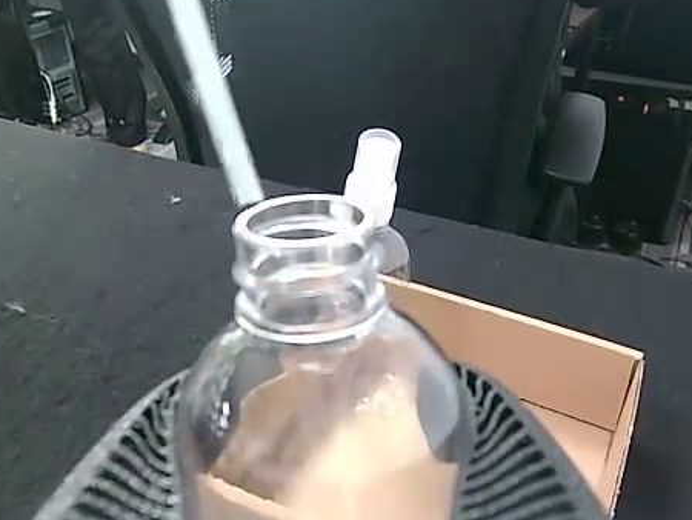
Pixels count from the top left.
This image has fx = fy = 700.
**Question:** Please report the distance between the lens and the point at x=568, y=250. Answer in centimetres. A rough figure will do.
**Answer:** ~45 centimetres

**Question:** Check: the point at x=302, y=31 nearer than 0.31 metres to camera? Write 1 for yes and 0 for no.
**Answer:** 0

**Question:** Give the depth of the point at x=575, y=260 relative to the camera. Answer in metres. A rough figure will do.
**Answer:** ~0.44 metres

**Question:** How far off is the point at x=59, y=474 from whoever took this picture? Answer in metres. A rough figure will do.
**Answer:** ~0.32 metres

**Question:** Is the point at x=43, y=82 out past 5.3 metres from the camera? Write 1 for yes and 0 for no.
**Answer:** 0

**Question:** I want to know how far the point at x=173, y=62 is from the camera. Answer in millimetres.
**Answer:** ~750 millimetres

